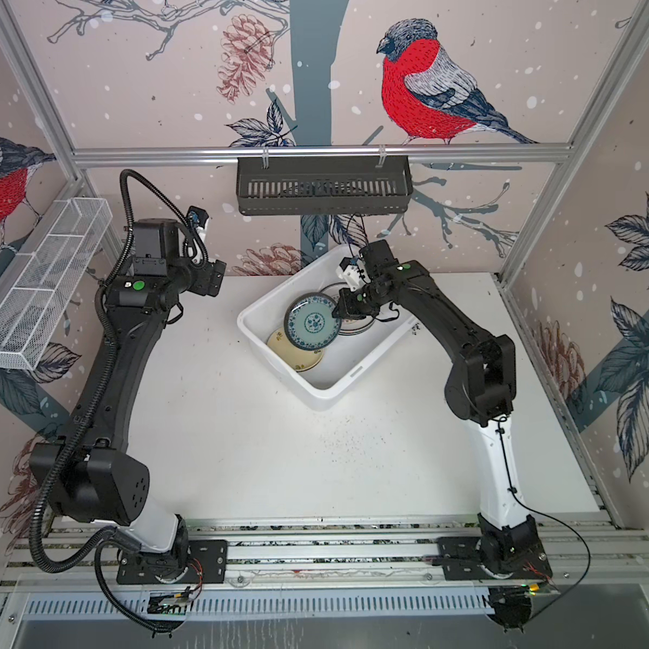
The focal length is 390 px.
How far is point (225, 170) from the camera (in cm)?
100.3
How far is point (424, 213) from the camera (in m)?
1.108
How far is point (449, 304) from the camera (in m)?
0.673
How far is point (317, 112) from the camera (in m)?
0.907
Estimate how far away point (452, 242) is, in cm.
118.7
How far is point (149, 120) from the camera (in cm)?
90.3
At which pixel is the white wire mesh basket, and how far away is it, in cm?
(22, 327), 72.5 cm
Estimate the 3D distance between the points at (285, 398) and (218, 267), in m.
0.408
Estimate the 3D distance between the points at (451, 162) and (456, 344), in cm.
59.0
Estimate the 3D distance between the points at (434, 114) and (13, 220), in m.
0.927
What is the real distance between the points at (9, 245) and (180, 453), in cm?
57.3
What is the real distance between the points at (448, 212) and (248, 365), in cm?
70.0
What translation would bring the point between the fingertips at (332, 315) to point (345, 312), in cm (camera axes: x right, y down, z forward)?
1.9, -0.8, -11.2
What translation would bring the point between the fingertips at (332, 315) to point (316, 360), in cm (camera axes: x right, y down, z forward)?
-4.0, 11.6, 3.6
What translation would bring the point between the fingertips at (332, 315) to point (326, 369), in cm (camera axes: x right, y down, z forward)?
-1.4, 13.8, 3.4
